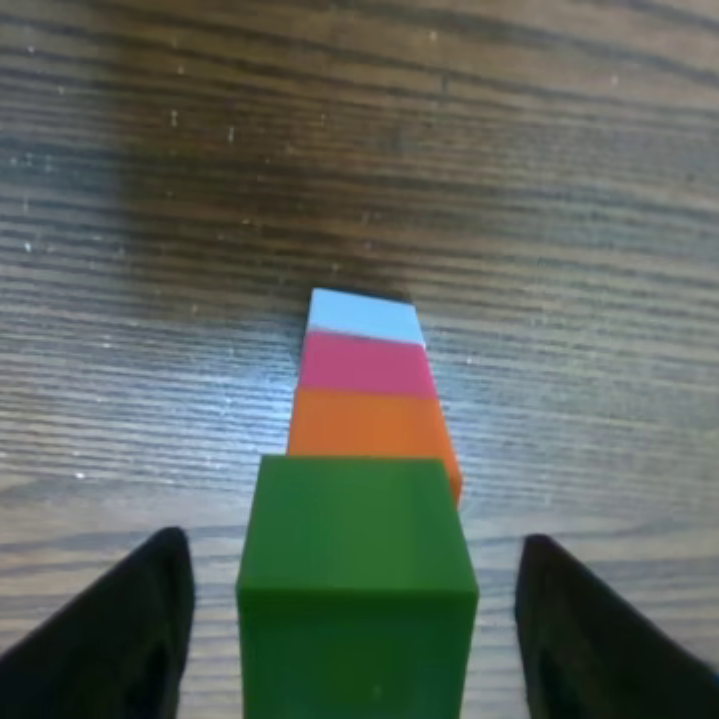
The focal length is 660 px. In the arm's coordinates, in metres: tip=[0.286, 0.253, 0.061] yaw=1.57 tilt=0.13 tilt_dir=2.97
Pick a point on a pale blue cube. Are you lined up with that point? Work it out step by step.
Pale blue cube: pixel (368, 316)
Going straight down, the gripper lands at: (352, 567)
Offset right in the image ≈ 0.004 m
Offset up in the image ≈ 0.021 m
Image right, in the arm's axes = (cos(yaw), sin(yaw)) = (cos(1.57), sin(1.57)) = (0.001, 1.000)
Image up, in the arm's axes = (-sin(yaw), cos(yaw)) = (-1.000, 0.001)
Move = offset right * image right + offset up * image up = 0.004 * (0.001, 1.000) + 0.021 * (-1.000, 0.001) = (-0.021, 0.004) m
Target = tip + move = (0.286, 0.253) + (-0.021, 0.004) = (0.265, 0.257) m
Distance to move = sqrt((-0.021)^2 + 0.004^2) = 0.021 m
Lined up (within 0.02 m)? 0.021 >= 0.02, so no
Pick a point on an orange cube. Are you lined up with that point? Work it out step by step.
Orange cube: pixel (372, 424)
Going straight down, the gripper lands at: (352, 567)
Offset right in the image ≈ 0.003 m
Offset up in the image ≈ 0.018 m
Image right, in the arm's axes = (cos(yaw), sin(yaw)) = (cos(1.57), sin(1.57)) = (0.001, 1.000)
Image up, in the arm's axes = (-sin(yaw), cos(yaw)) = (-1.000, 0.001)
Move = offset right * image right + offset up * image up = 0.003 * (0.001, 1.000) + 0.018 * (-1.000, 0.001) = (-0.018, 0.003) m
Target = tip + move = (0.286, 0.253) + (-0.018, 0.003) = (0.268, 0.256) m
Distance to move = sqrt((-0.018)^2 + 0.003^2) = 0.018 m
Lined up (within 0.02 m)? 0.018 < 0.02, so yes
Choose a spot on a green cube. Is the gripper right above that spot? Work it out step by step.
Green cube: pixel (358, 524)
Going straight down, the gripper lands at: (352, 567)
Offset right in the image ≈ 0.000 m
Offset up in the image ≈ 0.019 m
Image right, in the arm's axes = (cos(yaw), sin(yaw)) = (cos(1.57), sin(1.57)) = (0.001, 1.000)
Image up, in the arm's axes = (-sin(yaw), cos(yaw)) = (-1.000, 0.001)
Move = offset right * image right + offset up * image up = 0.000 * (0.001, 1.000) + 0.019 * (-1.000, 0.001) = (-0.019, 0.000) m
Target = tip + move = (0.286, 0.253) + (-0.019, 0.000) = (0.267, 0.253) m
Distance to move = sqrt((-0.019)^2 + 0.000^2) = 0.019 m
Lined up (within 0.02 m)? 0.019 < 0.02, so yes
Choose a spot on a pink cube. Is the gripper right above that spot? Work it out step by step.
Pink cube: pixel (364, 364)
Going straight down, the gripper lands at: (352, 567)
Offset right in the image ≈ 0.002 m
Offset up in the image ≈ 0.019 m
Image right, in the arm's axes = (cos(yaw), sin(yaw)) = (cos(1.57), sin(1.57)) = (0.001, 1.000)
Image up, in the arm's axes = (-sin(yaw), cos(yaw)) = (-1.000, 0.001)
Move = offset right * image right + offset up * image up = 0.002 * (0.001, 1.000) + 0.019 * (-1.000, 0.001) = (-0.019, 0.002) m
Target = tip + move = (0.286, 0.253) + (-0.019, 0.002) = (0.267, 0.255) m
Distance to move = sqrt((-0.019)^2 + 0.002^2) = 0.019 m
Lined up (within 0.02 m)? 0.019 < 0.02, so yes
